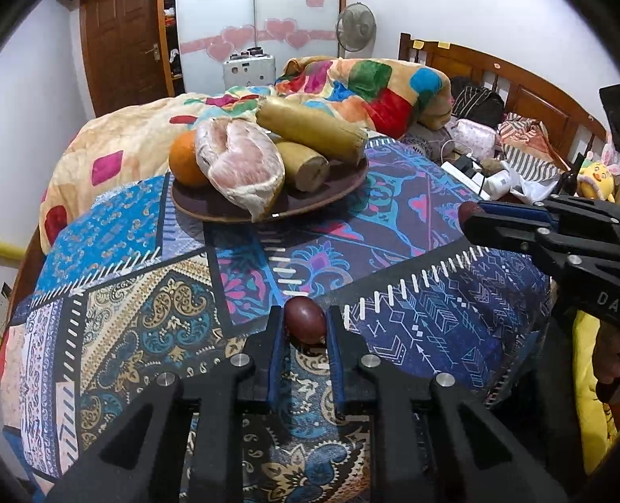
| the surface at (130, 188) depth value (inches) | 9.8 |
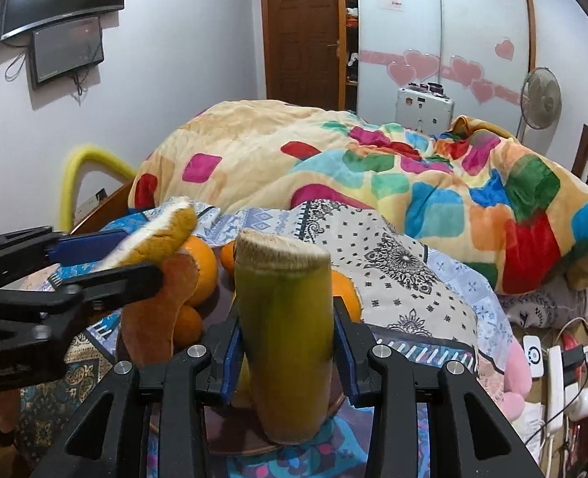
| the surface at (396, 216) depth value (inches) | 16.0 |
